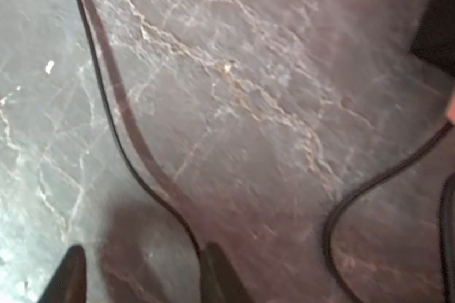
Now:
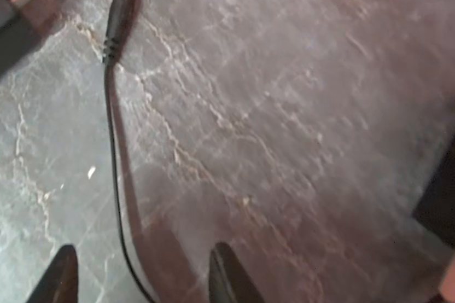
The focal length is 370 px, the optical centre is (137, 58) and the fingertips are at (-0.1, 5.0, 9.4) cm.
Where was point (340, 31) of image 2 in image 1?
out of view
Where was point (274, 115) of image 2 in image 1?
out of view
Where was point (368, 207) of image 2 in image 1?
[362, 50]
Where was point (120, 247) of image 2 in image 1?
[94, 140]
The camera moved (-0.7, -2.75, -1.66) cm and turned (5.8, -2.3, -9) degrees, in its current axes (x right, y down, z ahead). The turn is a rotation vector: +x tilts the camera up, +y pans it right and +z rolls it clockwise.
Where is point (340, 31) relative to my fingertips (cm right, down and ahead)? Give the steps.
Same point in image 1: out of view, so can't triangulate
Depth ≈ 13.8 cm
Right of the camera = (x − centre x) × depth / focal length = (340 − 137) × 13.8 / 370 = 7.6 cm
Down from the camera = (y − centre y) × depth / focal length = (31 − 58) × 13.8 / 370 = -1.0 cm
Offset = (right, down, depth) − fingertips = (7.6, -1.0, 13.8) − (-0.1, 5.0, 9.4) = (7.7, -6.0, 4.4) cm
Would the fingertips close on that exact spot? no
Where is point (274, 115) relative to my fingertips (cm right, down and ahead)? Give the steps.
Same point in image 1: out of view, so can't triangulate
Depth ≈ 13.2 cm
Right of the camera = (x − centre x) × depth / focal length = (274 − 137) × 13.2 / 370 = 4.9 cm
Down from the camera = (y − centre y) × depth / focal length = (115 − 58) × 13.2 / 370 = 2.0 cm
Offset = (right, down, depth) − fingertips = (4.9, 2.0, 13.2) − (-0.1, 5.0, 9.4) = (5.0, -3.0, 3.8) cm
Would the fingertips close on that exact spot? no
